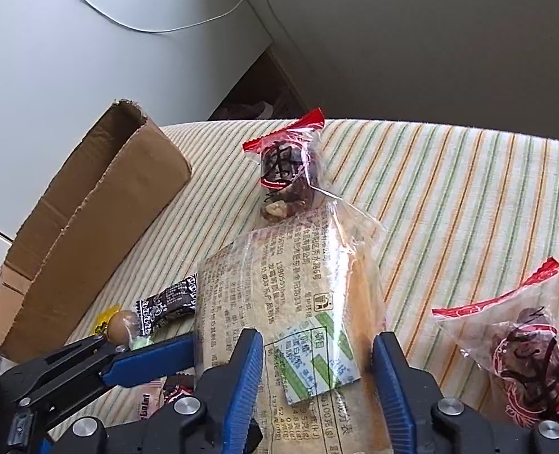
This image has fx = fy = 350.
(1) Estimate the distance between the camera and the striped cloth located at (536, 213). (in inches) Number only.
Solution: 5.0
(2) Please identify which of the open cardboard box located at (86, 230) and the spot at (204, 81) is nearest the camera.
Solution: open cardboard box located at (86, 230)
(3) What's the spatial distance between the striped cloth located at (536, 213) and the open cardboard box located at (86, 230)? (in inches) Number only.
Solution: 11.4
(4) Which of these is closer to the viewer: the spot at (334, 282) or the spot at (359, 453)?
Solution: spot at (359, 453)
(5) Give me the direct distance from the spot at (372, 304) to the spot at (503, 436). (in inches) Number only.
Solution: 2.7
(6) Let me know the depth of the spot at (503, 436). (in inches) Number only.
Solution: 2.3
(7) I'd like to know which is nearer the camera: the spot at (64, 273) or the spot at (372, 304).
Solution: spot at (372, 304)
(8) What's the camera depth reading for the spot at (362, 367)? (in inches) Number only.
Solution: 4.0
